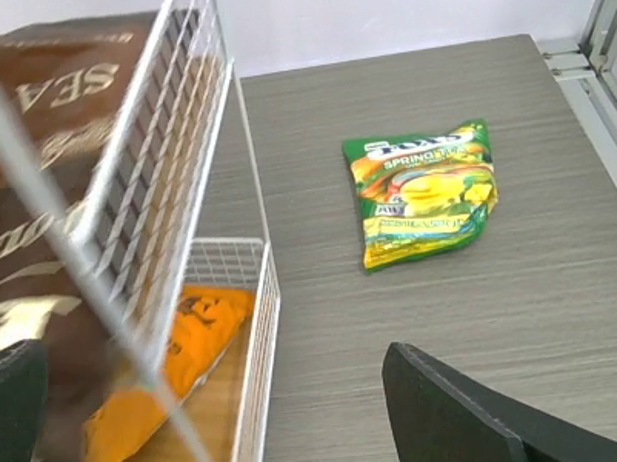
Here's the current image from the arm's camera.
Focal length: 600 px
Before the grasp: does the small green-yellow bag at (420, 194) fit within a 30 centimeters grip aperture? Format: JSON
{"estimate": true}
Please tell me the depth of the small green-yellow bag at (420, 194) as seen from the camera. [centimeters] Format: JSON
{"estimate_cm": 51.9}
